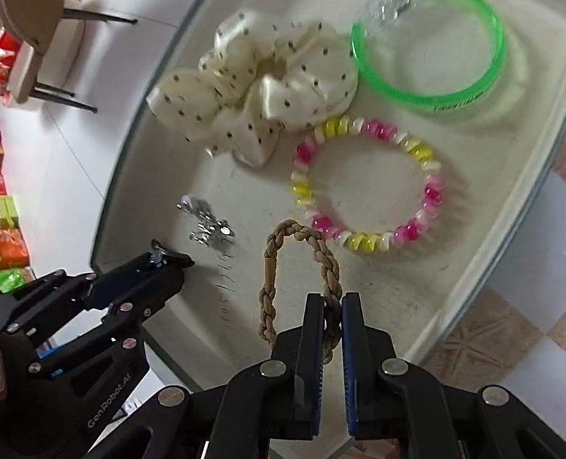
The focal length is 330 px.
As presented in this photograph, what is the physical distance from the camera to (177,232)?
0.707ft

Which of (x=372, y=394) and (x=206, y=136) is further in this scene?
(x=206, y=136)

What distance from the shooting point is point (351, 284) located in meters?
0.159

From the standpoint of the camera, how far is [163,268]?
19.6cm

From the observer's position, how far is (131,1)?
4.013ft

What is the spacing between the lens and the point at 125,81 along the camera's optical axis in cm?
118.6

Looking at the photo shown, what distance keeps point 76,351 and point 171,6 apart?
1.380 meters

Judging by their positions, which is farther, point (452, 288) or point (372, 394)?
point (452, 288)

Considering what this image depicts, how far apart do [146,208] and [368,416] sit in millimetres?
216

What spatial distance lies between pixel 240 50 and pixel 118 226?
0.154 metres

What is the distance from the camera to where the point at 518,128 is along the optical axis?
0.118 meters

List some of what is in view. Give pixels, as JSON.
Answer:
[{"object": "braided tan bracelet", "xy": [299, 271]}]

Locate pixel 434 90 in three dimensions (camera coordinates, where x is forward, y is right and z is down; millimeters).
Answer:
(136, 71, -67)

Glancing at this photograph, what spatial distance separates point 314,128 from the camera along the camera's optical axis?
0.510ft

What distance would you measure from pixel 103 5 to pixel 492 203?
7.123 feet

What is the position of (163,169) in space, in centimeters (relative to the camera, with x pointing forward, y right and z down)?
(22.2, -8.6, -4.1)

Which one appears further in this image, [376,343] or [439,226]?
[439,226]

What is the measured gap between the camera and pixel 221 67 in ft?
0.509
